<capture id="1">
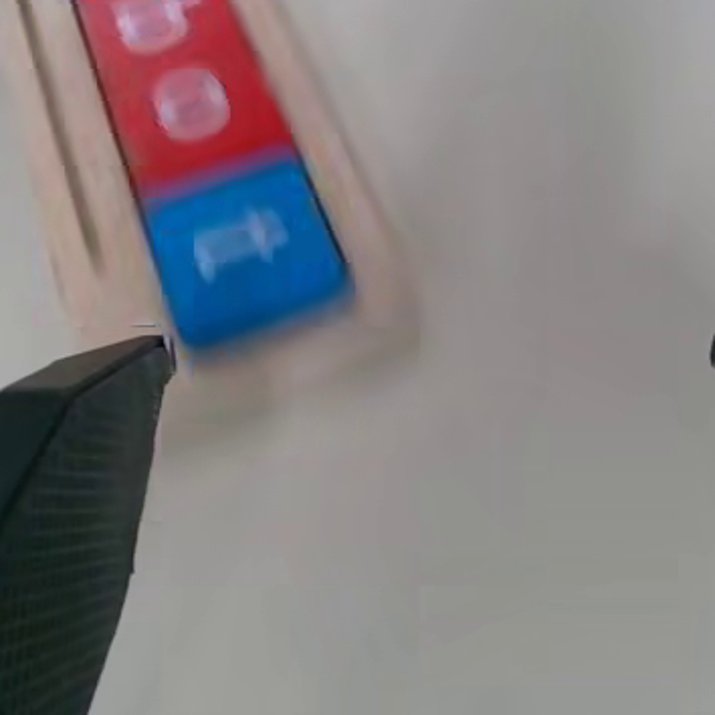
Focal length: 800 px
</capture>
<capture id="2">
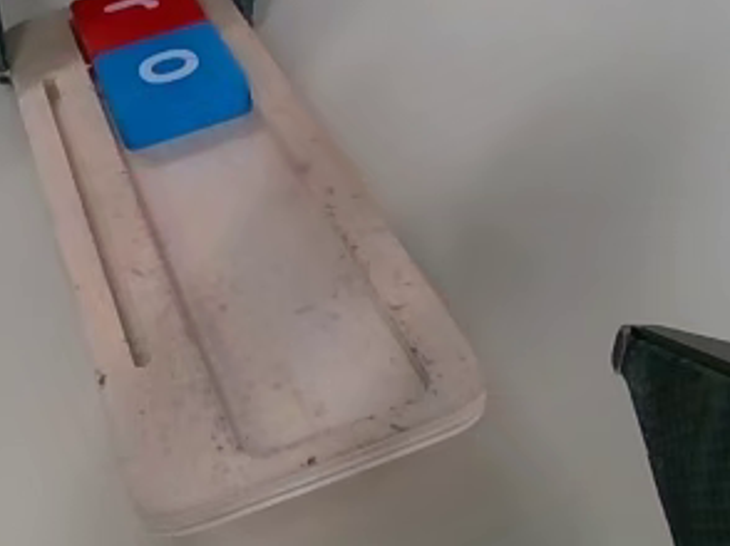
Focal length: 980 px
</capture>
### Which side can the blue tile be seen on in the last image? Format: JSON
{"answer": "left"}

